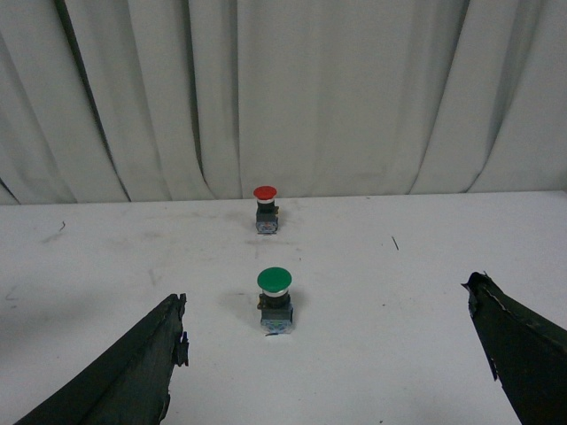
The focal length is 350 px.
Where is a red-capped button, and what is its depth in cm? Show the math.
Pixel: (264, 192)
Opposite edges: (253, 193), (275, 193)
Span in pixels = 275 - 253 = 22 px
Real span ≈ 3.5 cm
Distance from the camera = focal length · real span / span in pixels = 350 · 3.5 / 22 = 55.7 cm
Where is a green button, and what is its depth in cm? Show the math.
Pixel: (275, 279)
Opposite edges: (257, 280), (291, 280)
Span in pixels = 291 - 257 = 34 px
Real span ≈ 3.7 cm
Distance from the camera = focal length · real span / span in pixels = 350 · 3.7 / 34 = 38.1 cm
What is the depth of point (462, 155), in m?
0.634
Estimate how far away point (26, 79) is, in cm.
55.6
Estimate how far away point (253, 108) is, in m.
0.579
